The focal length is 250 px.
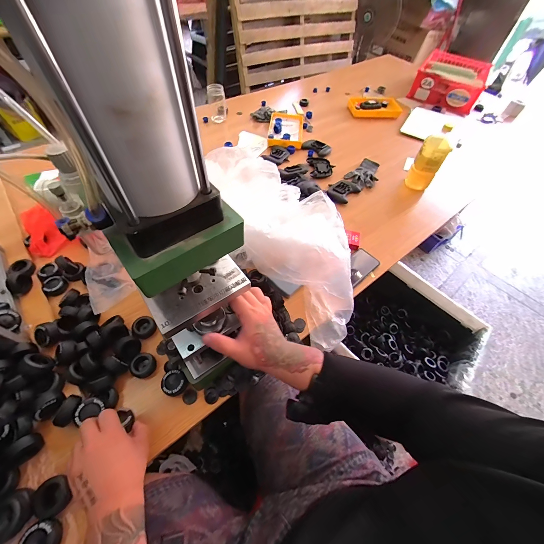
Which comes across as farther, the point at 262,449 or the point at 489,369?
the point at 489,369

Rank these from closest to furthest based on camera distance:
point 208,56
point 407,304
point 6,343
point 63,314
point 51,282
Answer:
point 6,343, point 63,314, point 51,282, point 407,304, point 208,56

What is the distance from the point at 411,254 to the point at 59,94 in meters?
1.856

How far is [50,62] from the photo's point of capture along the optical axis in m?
0.126

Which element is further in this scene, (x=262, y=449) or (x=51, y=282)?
(x=51, y=282)

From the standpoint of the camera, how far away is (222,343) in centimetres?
38.2

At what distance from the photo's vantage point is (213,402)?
1.677 ft

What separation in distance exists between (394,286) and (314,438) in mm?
866

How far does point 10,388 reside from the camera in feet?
1.437

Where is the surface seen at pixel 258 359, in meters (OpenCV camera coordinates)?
(-0.020, 0.134, 0.386)

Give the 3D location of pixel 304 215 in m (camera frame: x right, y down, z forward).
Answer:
(0.083, -0.141, 0.637)

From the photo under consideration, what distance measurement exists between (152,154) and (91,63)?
0.058 m

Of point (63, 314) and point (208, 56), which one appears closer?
point (63, 314)

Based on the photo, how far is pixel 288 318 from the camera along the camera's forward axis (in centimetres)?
62.2

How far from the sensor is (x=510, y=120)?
3.892 ft

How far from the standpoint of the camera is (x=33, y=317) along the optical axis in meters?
0.580

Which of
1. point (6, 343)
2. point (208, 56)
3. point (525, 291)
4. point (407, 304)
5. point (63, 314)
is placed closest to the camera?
point (6, 343)

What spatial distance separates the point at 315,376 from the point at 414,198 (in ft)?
2.775

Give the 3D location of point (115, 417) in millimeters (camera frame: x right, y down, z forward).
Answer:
(-246, 230, 397)

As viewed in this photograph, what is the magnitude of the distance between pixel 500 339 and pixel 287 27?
2518 millimetres

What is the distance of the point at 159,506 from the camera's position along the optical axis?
46.9 centimetres

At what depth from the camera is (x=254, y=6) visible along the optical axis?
5.740 feet

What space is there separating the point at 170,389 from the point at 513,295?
1.910 meters
